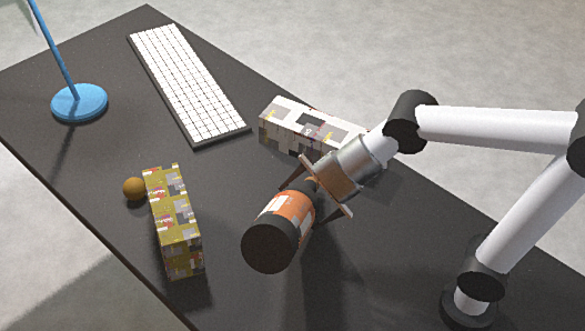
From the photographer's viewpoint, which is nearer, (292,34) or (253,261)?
(253,261)

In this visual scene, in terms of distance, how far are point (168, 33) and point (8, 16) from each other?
5.133 ft

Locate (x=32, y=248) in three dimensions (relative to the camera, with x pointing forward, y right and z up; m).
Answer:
(1.769, -0.777, -0.247)

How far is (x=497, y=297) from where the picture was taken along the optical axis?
0.839 metres

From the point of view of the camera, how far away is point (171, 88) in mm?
1297

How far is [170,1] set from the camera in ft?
8.987

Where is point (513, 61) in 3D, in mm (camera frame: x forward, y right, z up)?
(2491, 918, 432)

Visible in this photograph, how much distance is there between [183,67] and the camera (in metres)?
1.346

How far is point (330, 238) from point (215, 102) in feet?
1.350

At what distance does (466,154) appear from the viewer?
210.1cm

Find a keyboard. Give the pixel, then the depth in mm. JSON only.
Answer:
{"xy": [188, 87], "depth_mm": 1297}

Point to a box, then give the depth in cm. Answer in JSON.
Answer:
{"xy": [174, 222], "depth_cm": 93.4}

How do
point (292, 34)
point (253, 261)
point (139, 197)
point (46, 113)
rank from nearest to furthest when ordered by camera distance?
1. point (253, 261)
2. point (139, 197)
3. point (46, 113)
4. point (292, 34)

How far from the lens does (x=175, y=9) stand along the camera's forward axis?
2695 millimetres

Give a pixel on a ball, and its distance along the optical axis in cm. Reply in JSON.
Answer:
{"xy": [133, 189], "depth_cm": 106.3}

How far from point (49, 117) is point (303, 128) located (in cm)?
54.3

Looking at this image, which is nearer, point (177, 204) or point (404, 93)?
point (404, 93)

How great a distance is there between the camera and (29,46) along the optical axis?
2.470m

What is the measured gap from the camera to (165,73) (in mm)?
1327

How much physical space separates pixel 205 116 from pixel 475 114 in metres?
0.628
